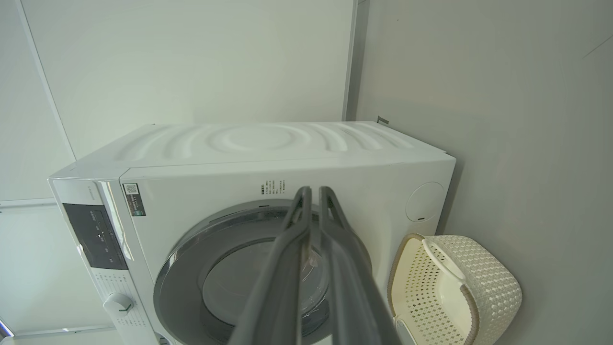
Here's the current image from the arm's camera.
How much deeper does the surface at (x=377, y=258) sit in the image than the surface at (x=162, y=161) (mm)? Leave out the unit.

87

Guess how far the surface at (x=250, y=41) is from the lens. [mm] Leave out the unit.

833

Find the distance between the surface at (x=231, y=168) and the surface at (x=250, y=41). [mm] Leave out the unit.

625

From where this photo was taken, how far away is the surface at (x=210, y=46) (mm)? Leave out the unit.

825

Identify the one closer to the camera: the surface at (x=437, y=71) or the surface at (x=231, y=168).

surface at (x=231, y=168)

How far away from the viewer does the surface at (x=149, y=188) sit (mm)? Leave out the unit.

417

